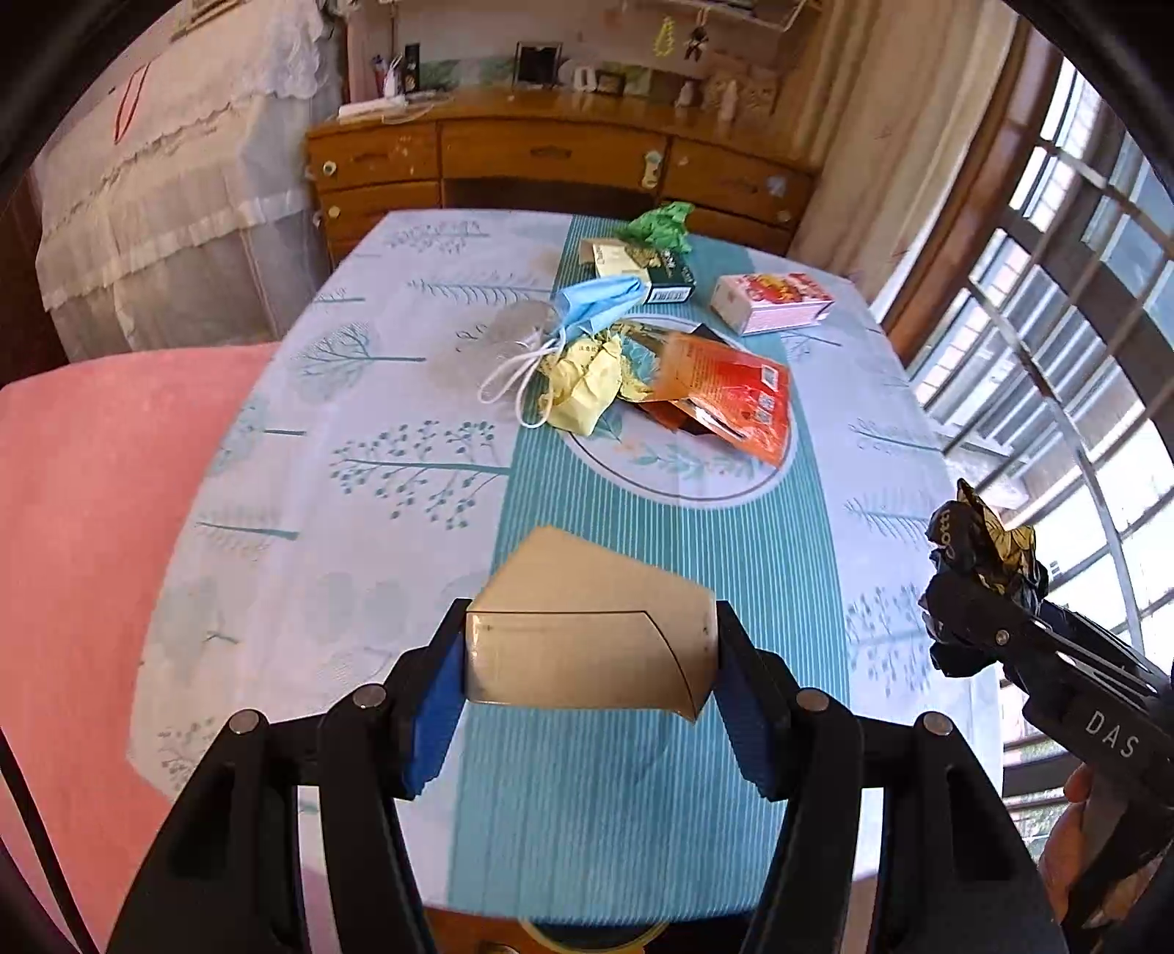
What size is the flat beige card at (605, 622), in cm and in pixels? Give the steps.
Real size ≈ 5.9 cm
Opposite edges: (467, 611), (717, 632)
Apparent size = √((717 − 467)² + (632 − 611)²) = 251 px
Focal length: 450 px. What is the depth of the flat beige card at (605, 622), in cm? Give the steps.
Depth = focal length × real size ÷ apparent size = 450 × 5.9 ÷ 251 = 10.6 cm
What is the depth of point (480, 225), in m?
0.463
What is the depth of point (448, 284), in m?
0.392
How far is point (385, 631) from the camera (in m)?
0.226
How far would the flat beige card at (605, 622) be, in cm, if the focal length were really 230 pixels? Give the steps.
Depth = focal length × real size ÷ apparent size = 230 × 5.9 ÷ 251 = 5.4 cm
